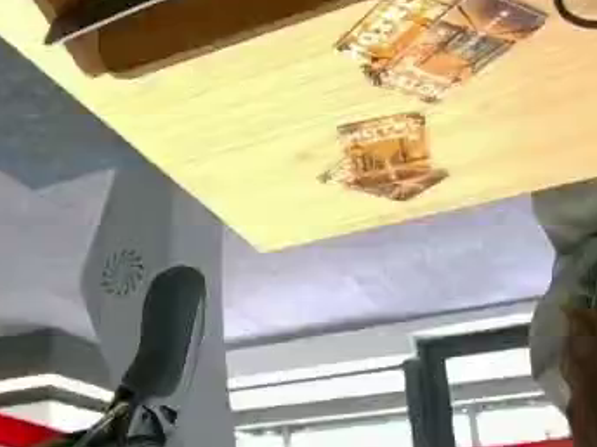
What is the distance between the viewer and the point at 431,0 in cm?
39.2

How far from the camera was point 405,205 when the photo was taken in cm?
61.2

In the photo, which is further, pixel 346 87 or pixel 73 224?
pixel 73 224

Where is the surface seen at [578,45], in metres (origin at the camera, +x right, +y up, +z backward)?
(0.152, 0.097, -0.438)

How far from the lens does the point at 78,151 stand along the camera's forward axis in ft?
6.57

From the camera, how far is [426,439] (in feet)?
11.75

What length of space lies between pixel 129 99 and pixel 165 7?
0.26 metres

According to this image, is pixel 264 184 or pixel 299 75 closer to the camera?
pixel 299 75

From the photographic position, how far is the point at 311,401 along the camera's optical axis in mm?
3980

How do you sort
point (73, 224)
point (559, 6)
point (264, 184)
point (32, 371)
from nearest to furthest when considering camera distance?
point (559, 6) < point (264, 184) < point (73, 224) < point (32, 371)

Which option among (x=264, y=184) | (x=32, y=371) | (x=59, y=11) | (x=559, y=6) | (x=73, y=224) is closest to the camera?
(x=59, y=11)

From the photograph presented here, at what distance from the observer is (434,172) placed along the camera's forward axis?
1.852ft

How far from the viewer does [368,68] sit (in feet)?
1.44

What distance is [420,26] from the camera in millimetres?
409

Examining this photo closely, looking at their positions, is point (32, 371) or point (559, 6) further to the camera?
point (32, 371)

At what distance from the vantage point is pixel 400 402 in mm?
3831

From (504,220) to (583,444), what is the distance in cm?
204.6

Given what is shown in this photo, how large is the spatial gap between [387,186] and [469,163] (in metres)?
0.06

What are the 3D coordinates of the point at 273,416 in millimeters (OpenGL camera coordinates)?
(-143, -1056, -4031)

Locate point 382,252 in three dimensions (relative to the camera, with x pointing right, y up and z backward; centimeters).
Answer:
(30.9, -11.3, -288.1)

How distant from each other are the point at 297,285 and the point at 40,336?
124.4cm

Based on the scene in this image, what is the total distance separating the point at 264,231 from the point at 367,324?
3.14m

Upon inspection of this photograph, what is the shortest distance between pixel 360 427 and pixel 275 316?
0.85 meters
